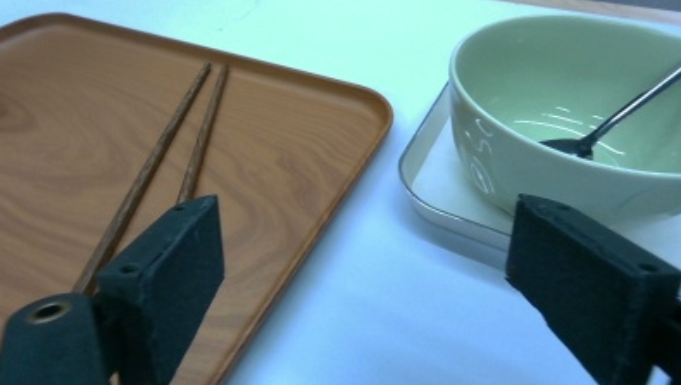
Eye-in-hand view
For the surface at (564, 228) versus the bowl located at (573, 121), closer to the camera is the surface at (564, 228).
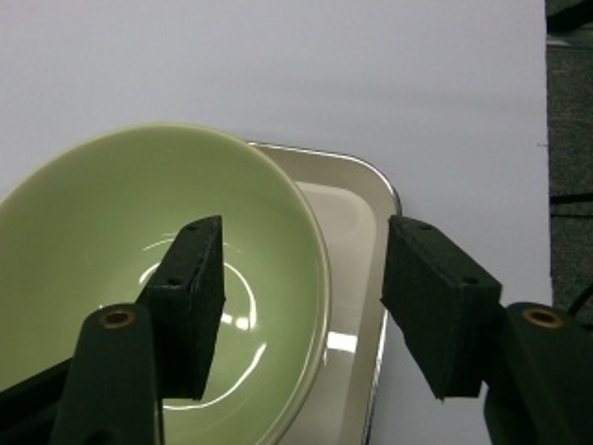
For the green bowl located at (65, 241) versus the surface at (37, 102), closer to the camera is the green bowl located at (65, 241).
